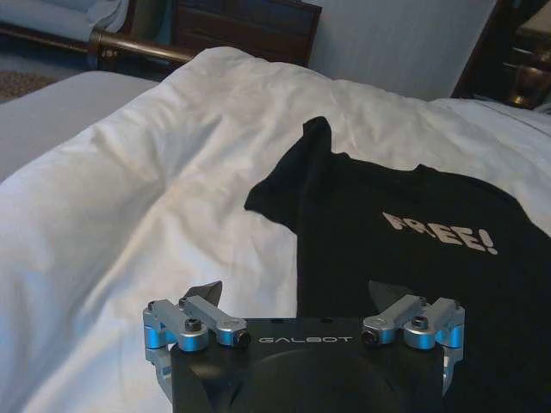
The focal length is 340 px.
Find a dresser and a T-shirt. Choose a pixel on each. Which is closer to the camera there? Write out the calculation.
Dresser: pixel (274, 30), depth ≈ 268.5 cm
T-shirt: pixel (442, 234), depth ≈ 47.8 cm
Depths: 47.8 < 268.5
Answer: T-shirt
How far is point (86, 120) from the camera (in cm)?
95.2
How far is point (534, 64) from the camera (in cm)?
207.8
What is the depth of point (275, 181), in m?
0.483
